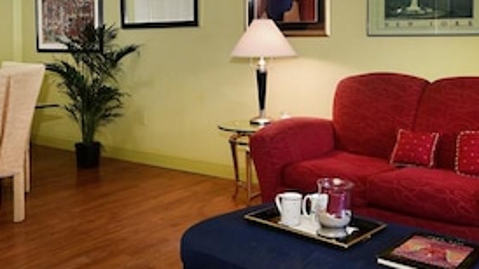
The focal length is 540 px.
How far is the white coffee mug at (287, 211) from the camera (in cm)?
227.1
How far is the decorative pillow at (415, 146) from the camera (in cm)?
324.2
